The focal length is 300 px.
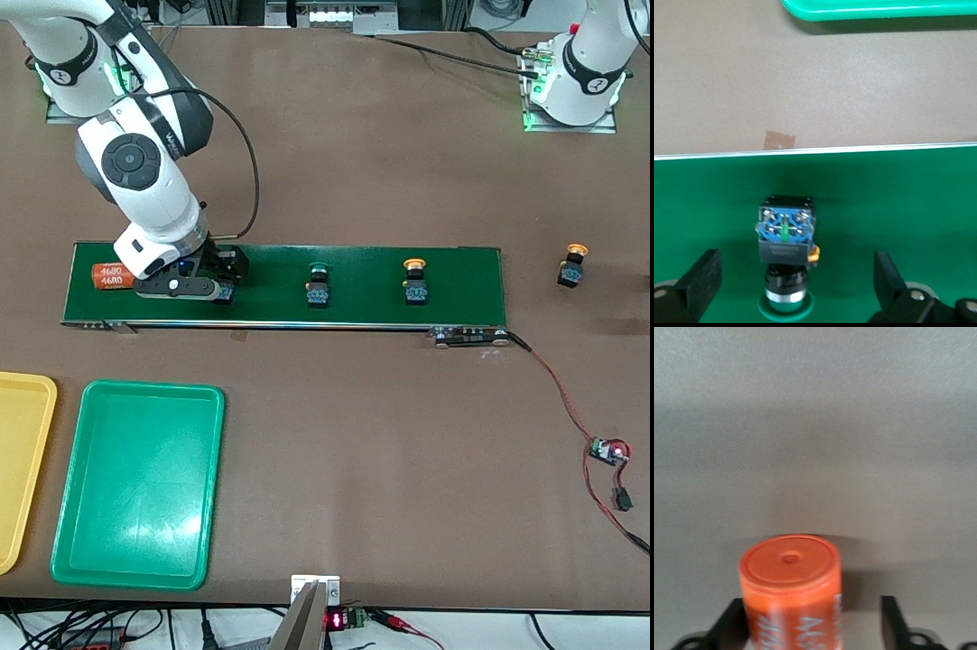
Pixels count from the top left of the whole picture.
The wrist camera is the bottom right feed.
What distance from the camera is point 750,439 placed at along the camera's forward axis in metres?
0.14

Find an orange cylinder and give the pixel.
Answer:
(792, 604)

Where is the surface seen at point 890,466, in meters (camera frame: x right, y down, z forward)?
(0.036, -0.010, 0.141)

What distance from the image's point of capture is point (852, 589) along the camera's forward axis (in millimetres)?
166

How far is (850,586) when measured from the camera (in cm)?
16.5

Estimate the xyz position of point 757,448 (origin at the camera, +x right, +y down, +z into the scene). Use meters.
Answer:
(-0.027, -0.019, 0.142)

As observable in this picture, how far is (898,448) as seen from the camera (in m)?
0.14

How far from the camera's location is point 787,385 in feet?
0.43

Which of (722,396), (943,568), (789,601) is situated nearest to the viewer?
(789,601)

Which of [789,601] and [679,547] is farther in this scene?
[679,547]

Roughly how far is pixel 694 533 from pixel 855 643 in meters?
0.12

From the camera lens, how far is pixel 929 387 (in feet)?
0.42

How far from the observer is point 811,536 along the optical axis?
0.15 meters

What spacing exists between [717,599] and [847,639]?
0.08m

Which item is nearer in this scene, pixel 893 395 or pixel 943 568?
pixel 893 395

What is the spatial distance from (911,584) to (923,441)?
80 millimetres

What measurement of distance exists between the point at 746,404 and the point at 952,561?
13.1cm

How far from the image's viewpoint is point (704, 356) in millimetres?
130
